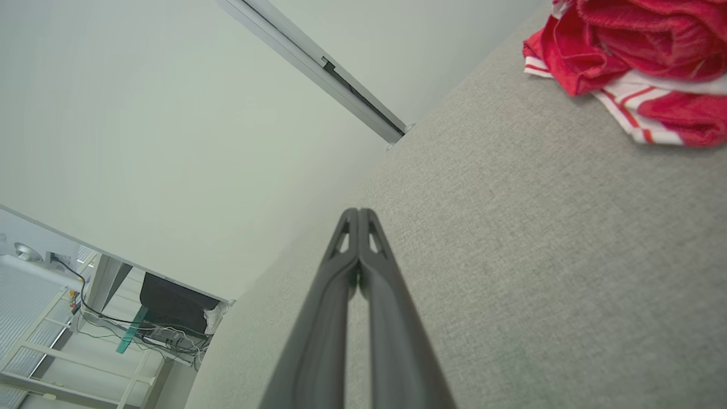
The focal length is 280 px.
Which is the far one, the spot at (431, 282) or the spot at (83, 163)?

spot at (83, 163)

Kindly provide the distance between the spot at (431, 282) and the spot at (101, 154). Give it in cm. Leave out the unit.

96

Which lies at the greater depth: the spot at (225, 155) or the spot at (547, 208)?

spot at (225, 155)

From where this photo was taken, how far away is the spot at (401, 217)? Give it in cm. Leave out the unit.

29

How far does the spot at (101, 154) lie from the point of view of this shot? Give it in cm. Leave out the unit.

75

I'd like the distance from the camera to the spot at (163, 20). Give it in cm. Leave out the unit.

56

